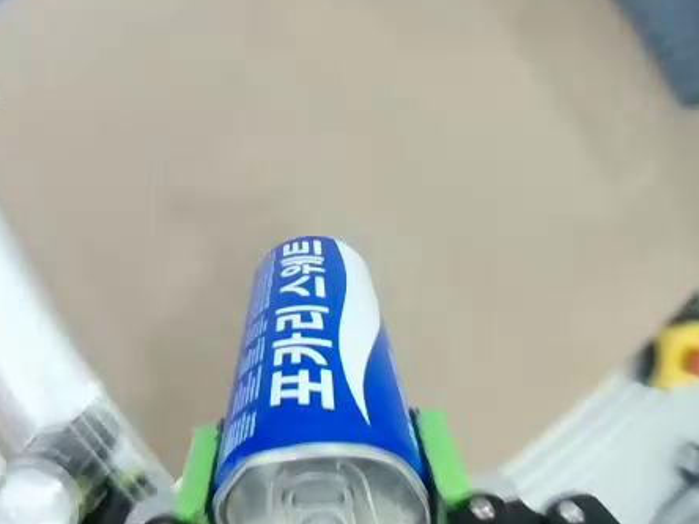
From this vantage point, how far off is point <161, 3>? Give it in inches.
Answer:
approx. 16.7 in
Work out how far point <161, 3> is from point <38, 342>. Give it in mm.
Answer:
approx. 295 mm
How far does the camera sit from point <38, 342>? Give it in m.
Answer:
approx. 0.398 m
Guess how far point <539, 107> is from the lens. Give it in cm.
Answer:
approx. 48.8 cm
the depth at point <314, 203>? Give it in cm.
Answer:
approx. 44.7 cm
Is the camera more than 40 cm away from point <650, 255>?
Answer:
yes
